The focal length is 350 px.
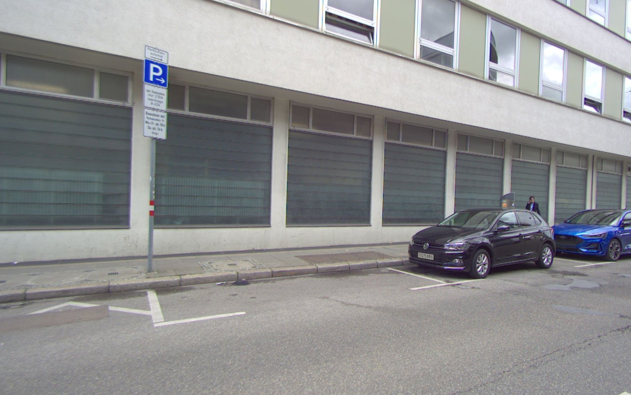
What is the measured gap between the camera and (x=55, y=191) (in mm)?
7571

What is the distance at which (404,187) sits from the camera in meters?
12.0

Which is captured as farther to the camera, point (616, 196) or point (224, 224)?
point (616, 196)

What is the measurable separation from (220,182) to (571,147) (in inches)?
653

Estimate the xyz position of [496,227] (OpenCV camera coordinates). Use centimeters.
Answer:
(396, 62, 746)

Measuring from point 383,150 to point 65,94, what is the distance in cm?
845

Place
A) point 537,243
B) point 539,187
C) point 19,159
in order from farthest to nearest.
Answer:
point 539,187
point 537,243
point 19,159

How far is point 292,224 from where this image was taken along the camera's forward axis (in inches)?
390

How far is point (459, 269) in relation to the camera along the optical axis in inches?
299

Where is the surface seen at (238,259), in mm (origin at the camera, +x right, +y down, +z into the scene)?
(-1682, 1293, 7661)

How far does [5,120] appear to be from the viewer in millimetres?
7065

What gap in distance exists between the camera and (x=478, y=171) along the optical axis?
13.8 metres

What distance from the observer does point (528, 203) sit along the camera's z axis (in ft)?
47.0

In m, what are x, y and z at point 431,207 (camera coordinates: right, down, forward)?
(4.22, 0.36, 12.48)

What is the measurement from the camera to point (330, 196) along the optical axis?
420 inches

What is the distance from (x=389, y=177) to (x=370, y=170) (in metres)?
0.85

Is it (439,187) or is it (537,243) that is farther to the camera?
(439,187)

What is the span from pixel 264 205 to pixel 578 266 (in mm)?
8032

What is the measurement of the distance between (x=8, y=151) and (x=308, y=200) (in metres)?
6.83

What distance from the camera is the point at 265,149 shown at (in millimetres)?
9650

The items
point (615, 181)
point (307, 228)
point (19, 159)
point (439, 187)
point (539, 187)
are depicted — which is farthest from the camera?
point (615, 181)

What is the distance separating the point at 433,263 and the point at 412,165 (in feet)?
17.9

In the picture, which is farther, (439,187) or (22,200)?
(439,187)
